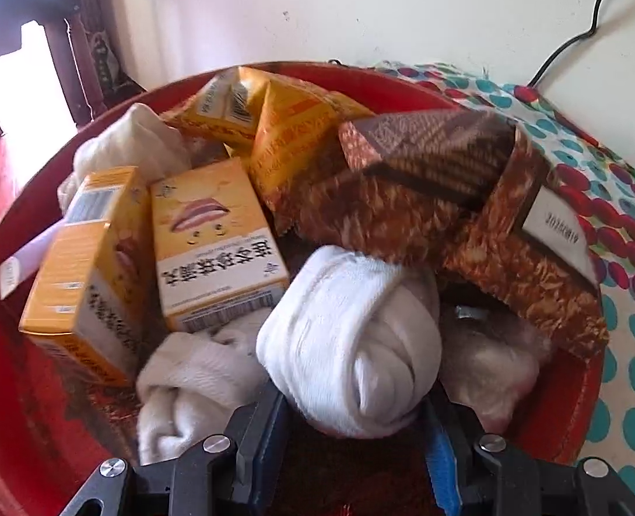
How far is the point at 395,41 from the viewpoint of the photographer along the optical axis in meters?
0.412

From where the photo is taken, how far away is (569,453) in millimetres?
80

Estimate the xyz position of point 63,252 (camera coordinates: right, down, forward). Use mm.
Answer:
(-100, -4, 115)

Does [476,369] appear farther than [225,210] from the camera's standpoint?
No

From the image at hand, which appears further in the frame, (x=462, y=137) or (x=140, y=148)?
(x=140, y=148)

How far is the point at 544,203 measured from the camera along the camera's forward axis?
8.9 cm

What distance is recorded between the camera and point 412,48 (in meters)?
0.400

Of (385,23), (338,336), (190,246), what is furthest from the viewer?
(385,23)

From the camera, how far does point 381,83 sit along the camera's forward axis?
0.783 feet

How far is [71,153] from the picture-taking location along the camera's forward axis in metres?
0.198

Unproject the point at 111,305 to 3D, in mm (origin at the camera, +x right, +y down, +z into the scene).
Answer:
(-81, 17, 122)

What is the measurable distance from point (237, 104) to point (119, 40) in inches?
77.97

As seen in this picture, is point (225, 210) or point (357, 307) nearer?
point (357, 307)

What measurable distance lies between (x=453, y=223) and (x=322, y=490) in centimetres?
10.1

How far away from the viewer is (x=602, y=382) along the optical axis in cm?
12.9

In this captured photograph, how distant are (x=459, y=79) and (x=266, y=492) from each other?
388 mm

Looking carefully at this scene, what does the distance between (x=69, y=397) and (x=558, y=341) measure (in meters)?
0.199

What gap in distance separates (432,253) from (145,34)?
1569mm

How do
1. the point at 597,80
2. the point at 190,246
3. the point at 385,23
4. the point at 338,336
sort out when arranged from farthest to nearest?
the point at 385,23, the point at 597,80, the point at 190,246, the point at 338,336

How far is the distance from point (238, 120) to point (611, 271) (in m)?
0.244

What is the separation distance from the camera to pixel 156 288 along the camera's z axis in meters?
0.160

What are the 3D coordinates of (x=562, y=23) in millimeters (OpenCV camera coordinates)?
(231, -241, 235)

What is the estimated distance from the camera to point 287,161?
0.524 feet
